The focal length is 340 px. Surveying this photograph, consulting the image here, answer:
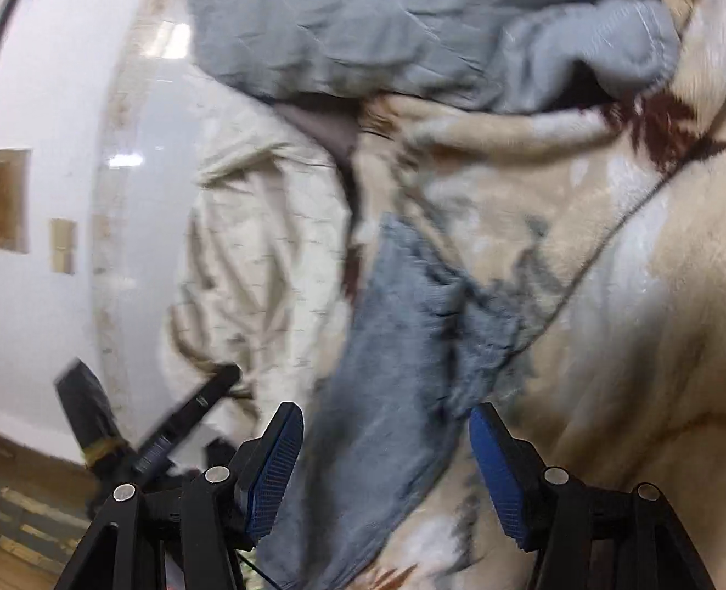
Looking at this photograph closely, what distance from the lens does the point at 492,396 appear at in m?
0.16

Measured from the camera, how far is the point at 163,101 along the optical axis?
57.8cm

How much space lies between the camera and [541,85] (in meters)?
0.12

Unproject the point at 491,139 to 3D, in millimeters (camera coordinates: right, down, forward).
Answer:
(71, -89, 167)

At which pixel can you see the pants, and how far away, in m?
[399,371], 0.248 m

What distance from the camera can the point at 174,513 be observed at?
0.195 ft

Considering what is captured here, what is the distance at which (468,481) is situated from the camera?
162 mm

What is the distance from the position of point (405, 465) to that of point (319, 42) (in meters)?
0.35

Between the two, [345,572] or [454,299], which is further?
[345,572]

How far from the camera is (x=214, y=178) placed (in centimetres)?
45.2

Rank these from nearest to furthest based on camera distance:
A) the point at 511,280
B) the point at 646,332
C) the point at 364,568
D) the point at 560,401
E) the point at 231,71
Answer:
1. the point at 646,332
2. the point at 560,401
3. the point at 511,280
4. the point at 364,568
5. the point at 231,71

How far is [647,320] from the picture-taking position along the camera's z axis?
0.273 feet

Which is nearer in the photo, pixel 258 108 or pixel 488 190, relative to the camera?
pixel 488 190

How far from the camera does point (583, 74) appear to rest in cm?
10.2

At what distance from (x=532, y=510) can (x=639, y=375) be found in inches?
2.56

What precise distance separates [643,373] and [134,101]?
924 millimetres

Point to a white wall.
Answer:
(43, 229)

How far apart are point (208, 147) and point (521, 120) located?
1.414 feet

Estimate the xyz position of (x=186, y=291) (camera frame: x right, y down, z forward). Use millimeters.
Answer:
(-328, -12, 566)
